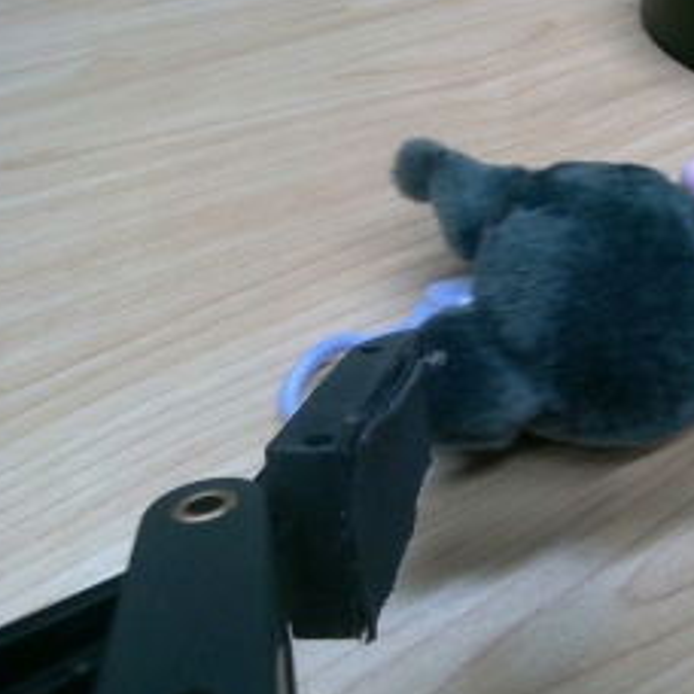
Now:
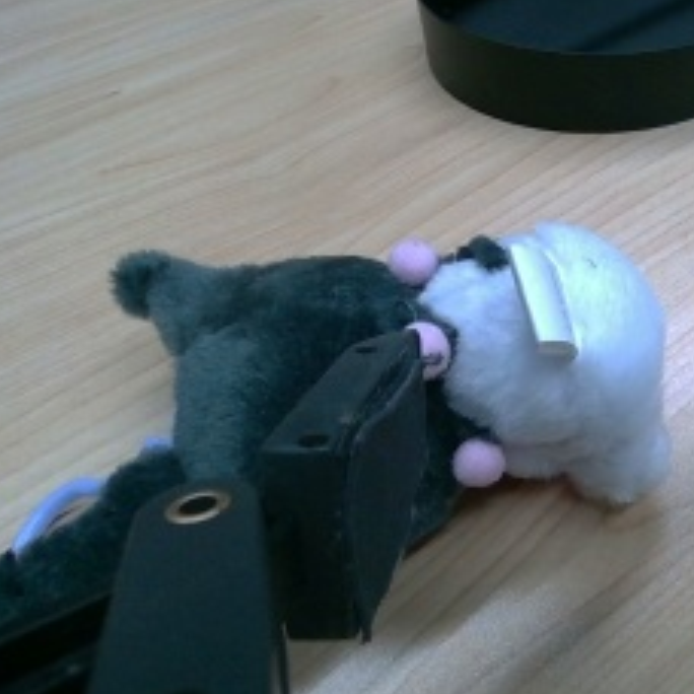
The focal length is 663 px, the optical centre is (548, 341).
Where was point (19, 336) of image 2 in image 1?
[273, 207]
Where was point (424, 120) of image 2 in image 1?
[639, 71]
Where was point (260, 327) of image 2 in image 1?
[580, 208]
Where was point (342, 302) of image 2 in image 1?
[650, 201]
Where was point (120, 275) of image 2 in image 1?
[404, 157]
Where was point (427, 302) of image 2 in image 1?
out of view
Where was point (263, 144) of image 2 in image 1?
[485, 72]
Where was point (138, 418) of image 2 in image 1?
[385, 294]
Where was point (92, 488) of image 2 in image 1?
[351, 346]
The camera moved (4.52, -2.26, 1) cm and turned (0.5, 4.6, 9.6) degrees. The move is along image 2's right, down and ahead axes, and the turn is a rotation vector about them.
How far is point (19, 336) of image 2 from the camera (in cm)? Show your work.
Match in image 1: (273, 207)
Lens distortion: small
Without the rotation = (273, 207) rotated by (-0.5, -4.6, -9.6) degrees = (190, 262)
Disparity in x = 190 - 19 = 171 px
Pixels from centre = 190 - 548 = -358 px
Depth = (focal length * move right - pixels from centre * move ahead) / disparity = (663 * 4.52 - (-358) * 1) / 171 = (2996.76 - (-358)) / 171 = 3354.76 / 171 = 19.6 cm
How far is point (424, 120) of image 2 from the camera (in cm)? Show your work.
Match in image 1: (639, 71)
Lens distortion: small
Without the rotation = (639, 71) rotated by (-0.5, -4.6, -9.6) degrees = (540, 72)
Disparity in x = 540 - 424 = 116 px
Pixels from centre = 540 - 548 = -8 px
Depth = (focal length * move right - pixels from centre * move ahead) / disparity = (663 * 4.52 - (-8) * 1) / 116 = (2996.76 - (-8)) / 116 = 3004.76 / 116 = 25.9 cm
